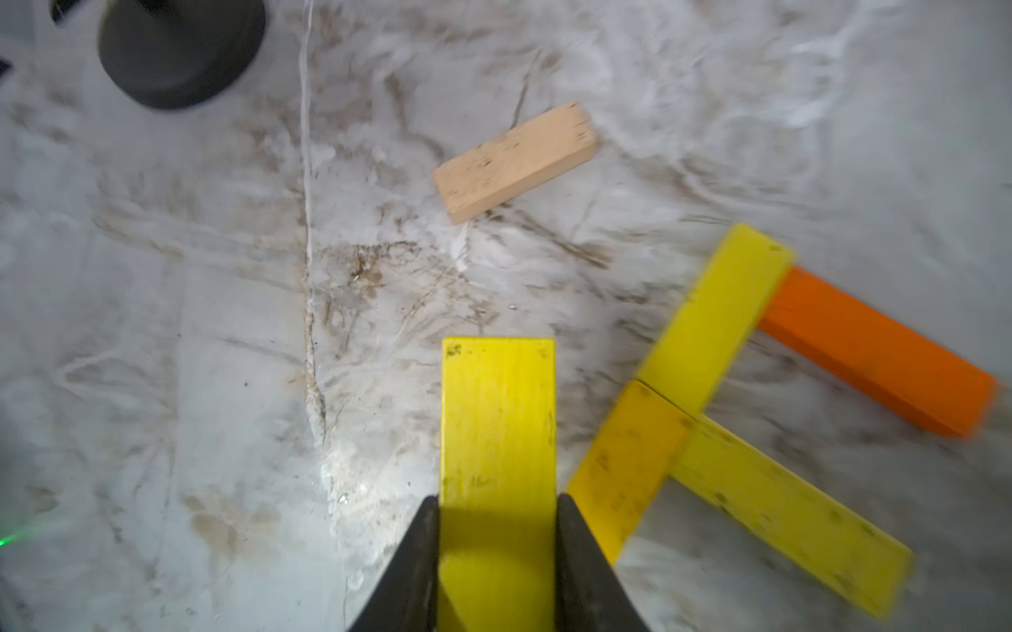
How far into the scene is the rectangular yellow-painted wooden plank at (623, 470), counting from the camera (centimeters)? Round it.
16 centimeters.
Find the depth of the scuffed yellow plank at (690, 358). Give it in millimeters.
163 millimeters.
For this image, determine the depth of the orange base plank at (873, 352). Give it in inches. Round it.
6 inches.
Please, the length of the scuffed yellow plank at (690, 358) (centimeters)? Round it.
9 centimeters.
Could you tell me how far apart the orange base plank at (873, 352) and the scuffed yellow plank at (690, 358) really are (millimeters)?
78 millimeters.
